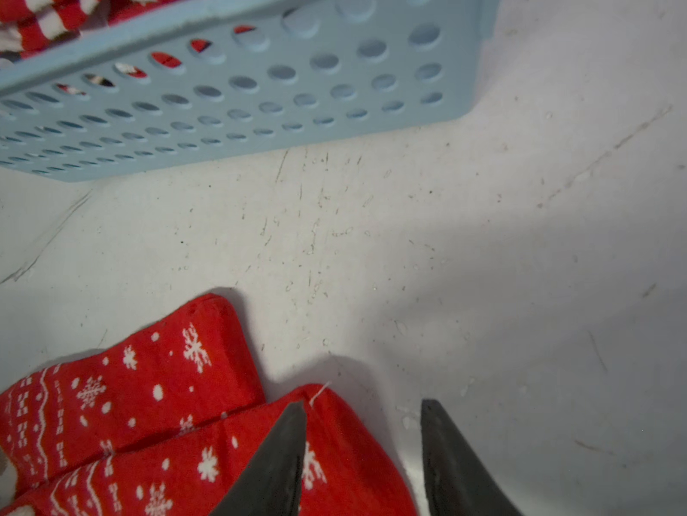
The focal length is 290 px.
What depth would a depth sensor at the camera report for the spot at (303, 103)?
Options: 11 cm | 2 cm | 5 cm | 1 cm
11 cm

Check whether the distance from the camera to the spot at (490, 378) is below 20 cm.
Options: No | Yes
Yes

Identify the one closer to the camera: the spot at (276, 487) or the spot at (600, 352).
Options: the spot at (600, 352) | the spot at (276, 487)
the spot at (276, 487)

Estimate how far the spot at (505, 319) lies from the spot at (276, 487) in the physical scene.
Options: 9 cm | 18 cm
9 cm

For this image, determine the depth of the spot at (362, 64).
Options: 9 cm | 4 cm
9 cm

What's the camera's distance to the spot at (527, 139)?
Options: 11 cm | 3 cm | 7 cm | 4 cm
11 cm

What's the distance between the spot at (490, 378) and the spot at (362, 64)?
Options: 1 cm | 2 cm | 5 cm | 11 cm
11 cm

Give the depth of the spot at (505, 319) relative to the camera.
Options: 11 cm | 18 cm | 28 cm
11 cm

